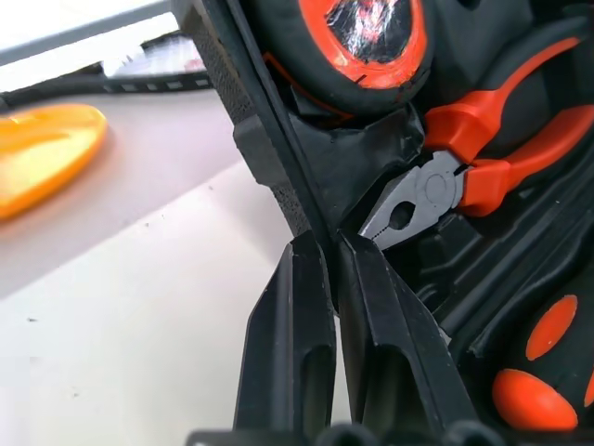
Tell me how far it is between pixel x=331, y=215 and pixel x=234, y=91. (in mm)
41

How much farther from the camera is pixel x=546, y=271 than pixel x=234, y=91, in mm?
34

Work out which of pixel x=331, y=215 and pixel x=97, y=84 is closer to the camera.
pixel x=331, y=215

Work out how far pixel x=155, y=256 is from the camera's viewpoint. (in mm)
206

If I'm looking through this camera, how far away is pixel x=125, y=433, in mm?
138

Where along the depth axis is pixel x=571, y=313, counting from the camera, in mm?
111

